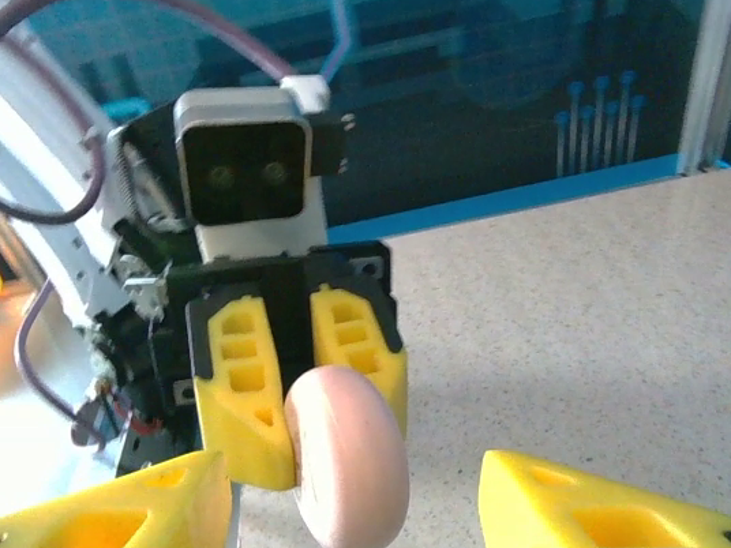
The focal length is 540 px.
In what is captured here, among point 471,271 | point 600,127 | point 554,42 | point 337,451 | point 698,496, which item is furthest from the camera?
point 600,127

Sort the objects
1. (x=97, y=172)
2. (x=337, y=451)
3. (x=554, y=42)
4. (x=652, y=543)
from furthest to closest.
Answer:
1. (x=554, y=42)
2. (x=97, y=172)
3. (x=337, y=451)
4. (x=652, y=543)

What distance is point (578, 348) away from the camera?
54.2 cm

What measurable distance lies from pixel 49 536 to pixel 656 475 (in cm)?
46.6

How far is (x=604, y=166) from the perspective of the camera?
0.844 m

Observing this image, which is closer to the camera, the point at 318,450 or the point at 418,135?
the point at 318,450

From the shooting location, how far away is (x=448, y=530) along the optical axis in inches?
16.23

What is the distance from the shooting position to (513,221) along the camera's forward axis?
0.746m

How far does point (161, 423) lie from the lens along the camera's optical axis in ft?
1.718

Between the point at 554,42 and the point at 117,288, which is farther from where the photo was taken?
the point at 554,42

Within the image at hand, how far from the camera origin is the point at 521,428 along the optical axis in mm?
477

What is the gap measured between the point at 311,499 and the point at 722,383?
0.482m

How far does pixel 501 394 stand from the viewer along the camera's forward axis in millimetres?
511

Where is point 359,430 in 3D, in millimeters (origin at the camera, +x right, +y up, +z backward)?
(-2, -37, -127)

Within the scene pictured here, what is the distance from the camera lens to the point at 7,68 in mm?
327

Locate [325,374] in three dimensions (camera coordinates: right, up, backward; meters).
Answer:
(-0.011, -0.026, -0.138)

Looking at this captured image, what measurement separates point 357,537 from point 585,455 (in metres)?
0.379

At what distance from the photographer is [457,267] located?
68.3 cm

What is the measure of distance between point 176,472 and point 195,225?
122 mm

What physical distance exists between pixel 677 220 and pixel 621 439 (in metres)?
0.362

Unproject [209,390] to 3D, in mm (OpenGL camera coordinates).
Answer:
(-45, -34, -152)

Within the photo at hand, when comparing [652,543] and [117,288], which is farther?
[117,288]

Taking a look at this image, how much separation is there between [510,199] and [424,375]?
15.19 inches
